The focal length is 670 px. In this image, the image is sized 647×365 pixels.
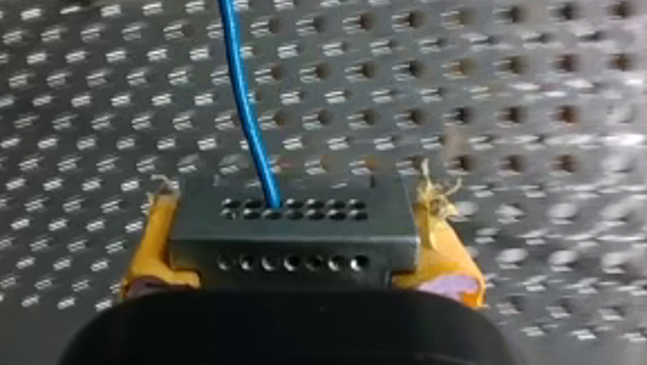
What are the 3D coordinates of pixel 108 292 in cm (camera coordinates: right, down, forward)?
(-10.5, 5.3, 32.2)

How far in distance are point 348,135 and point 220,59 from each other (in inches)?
2.57

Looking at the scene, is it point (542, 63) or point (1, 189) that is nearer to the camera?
point (542, 63)

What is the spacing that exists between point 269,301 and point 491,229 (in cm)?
21.6

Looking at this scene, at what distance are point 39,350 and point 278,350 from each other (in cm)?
30.0

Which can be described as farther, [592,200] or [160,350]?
[592,200]

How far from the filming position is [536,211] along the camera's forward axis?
0.282 metres

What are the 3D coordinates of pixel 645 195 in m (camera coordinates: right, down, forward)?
(0.128, 0.005, 0.274)

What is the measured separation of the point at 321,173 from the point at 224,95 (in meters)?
0.055

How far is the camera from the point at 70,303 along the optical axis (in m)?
0.329

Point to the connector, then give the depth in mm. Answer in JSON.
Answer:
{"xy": [289, 229], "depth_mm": 118}

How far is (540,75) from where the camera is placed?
0.272m

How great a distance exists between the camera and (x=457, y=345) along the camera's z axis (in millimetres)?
80

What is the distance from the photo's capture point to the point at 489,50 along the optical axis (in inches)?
10.76

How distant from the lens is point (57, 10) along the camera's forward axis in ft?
0.986

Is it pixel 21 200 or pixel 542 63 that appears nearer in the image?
pixel 542 63

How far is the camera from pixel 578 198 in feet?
0.912

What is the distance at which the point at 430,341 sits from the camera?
0.262ft
